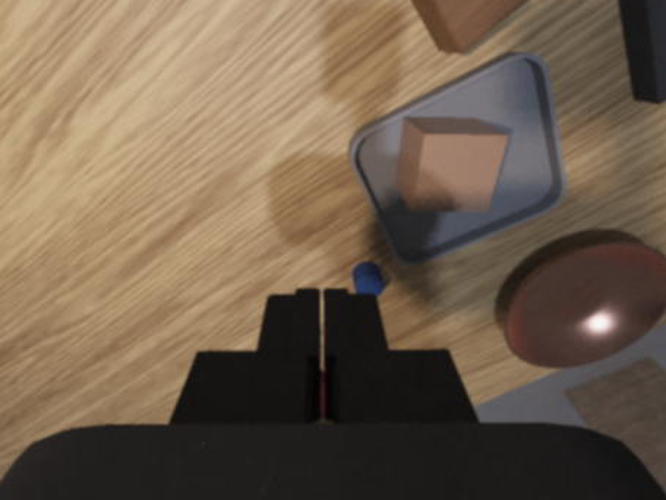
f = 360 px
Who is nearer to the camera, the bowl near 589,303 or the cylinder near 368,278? cylinder
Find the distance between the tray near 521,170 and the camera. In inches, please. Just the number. 10.8
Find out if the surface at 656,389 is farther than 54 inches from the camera yes
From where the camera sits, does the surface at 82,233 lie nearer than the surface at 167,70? no
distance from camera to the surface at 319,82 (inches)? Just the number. 9.2
